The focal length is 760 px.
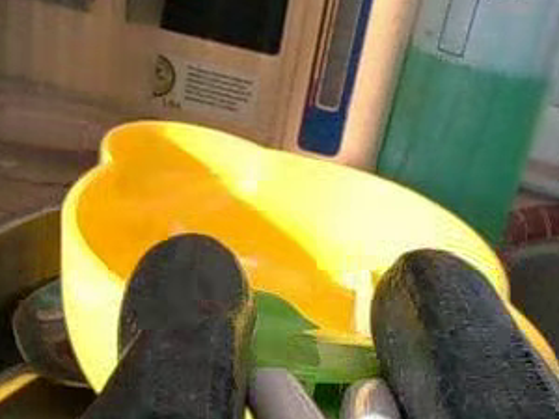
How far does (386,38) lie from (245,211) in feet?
0.33

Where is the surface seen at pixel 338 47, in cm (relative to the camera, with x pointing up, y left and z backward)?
(6.5, -2.3, -30.4)

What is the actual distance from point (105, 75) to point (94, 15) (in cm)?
2.5

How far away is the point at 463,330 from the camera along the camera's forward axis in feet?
0.26

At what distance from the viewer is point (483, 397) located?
69 mm

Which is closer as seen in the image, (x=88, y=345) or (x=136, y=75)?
(x=88, y=345)

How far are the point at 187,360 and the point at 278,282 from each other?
0.16 meters

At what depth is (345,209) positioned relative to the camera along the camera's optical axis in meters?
0.24

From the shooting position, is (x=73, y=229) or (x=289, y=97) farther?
(x=289, y=97)

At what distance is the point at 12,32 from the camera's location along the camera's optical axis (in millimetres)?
304

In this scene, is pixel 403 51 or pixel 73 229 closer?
pixel 73 229

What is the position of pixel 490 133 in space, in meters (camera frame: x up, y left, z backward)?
(0.030, -0.082, -0.295)

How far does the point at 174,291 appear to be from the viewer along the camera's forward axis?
3.55 inches

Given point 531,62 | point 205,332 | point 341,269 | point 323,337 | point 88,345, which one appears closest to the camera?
point 205,332

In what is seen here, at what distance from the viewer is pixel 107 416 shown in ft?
0.22

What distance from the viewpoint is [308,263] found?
0.786 feet

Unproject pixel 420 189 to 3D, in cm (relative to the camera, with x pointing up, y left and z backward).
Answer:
(0.8, -5.7, -30.8)

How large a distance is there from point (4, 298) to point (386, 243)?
113 mm

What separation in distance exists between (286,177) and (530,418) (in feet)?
0.60

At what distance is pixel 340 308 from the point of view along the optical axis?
0.746ft

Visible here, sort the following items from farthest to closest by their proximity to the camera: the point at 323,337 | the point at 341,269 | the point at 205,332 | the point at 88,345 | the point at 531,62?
the point at 531,62 → the point at 341,269 → the point at 88,345 → the point at 323,337 → the point at 205,332

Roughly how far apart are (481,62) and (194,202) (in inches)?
4.88

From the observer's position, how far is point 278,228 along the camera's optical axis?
0.24 m
